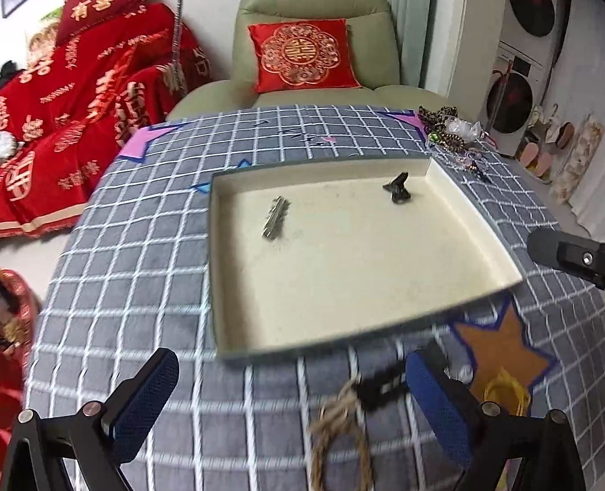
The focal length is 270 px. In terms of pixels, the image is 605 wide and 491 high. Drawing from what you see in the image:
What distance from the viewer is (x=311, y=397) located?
172mm

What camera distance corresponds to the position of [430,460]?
136mm

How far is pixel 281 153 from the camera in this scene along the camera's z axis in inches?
15.13

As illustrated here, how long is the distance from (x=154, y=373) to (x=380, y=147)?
0.428m

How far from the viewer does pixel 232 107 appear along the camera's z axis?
746 millimetres

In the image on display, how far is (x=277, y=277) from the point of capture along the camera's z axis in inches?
9.35

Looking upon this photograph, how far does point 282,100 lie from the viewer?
87.0 cm

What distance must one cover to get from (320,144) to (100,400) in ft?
1.402

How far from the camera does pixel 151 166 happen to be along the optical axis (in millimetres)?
376

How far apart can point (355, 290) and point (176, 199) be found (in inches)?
9.52

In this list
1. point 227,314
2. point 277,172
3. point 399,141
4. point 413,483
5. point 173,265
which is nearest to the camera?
point 413,483

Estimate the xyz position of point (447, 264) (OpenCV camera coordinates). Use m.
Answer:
(0.149, 0.016, 0.253)

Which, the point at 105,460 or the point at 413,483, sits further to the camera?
the point at 413,483

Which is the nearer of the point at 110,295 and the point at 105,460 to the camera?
the point at 105,460

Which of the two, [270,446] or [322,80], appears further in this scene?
[322,80]

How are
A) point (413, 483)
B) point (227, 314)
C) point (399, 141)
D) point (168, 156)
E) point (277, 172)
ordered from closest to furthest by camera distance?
point (413, 483) → point (227, 314) → point (277, 172) → point (168, 156) → point (399, 141)

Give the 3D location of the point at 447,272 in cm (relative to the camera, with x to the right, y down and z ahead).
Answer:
(14.5, 2.4, 24.6)

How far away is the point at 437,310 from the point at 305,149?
301 millimetres

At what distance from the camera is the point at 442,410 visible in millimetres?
68

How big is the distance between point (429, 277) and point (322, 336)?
12.1 cm

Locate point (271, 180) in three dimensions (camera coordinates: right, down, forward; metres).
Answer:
(-0.035, -0.077, 0.315)

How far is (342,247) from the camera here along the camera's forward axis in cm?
26.2

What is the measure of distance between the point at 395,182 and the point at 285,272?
172 mm
